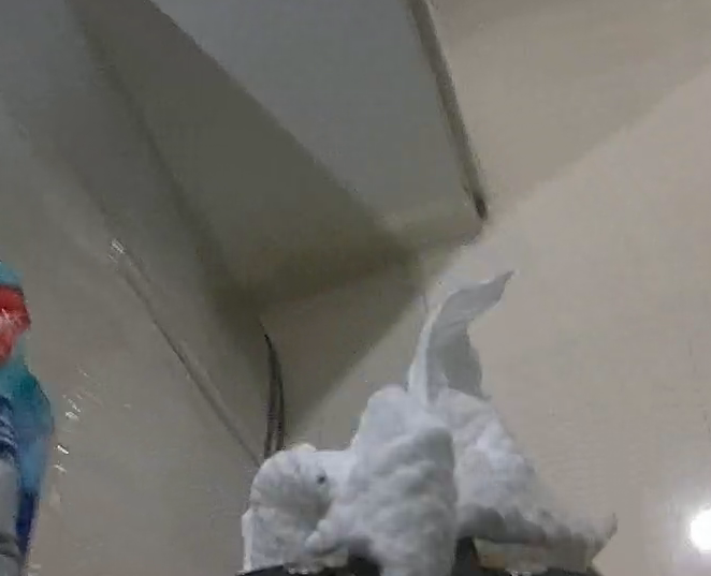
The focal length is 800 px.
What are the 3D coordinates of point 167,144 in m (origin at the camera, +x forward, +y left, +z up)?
(1.143, 0.278, 0.212)

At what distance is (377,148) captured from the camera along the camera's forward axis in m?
1.180

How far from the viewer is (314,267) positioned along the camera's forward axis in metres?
1.276

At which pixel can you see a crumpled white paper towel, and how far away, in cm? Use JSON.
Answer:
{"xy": [430, 462], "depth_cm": 11.1}

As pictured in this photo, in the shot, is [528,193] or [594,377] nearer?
[594,377]

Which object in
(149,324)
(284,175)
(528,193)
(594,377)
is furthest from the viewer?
(528,193)

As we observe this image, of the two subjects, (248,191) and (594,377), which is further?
(248,191)

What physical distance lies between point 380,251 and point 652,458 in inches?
22.80

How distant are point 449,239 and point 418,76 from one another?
28.0cm

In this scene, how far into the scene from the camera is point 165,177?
102.5 cm

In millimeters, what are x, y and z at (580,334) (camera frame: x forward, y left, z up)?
(1030, -297, -60)

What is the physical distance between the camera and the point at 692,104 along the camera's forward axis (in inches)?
53.75

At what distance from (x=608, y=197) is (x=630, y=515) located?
1.964 ft

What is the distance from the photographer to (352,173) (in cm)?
120.1

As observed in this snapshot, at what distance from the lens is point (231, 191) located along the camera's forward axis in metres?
1.193

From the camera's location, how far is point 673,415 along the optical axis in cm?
87.3

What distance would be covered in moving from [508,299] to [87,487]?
0.692 metres

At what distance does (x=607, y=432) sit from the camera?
0.894 meters
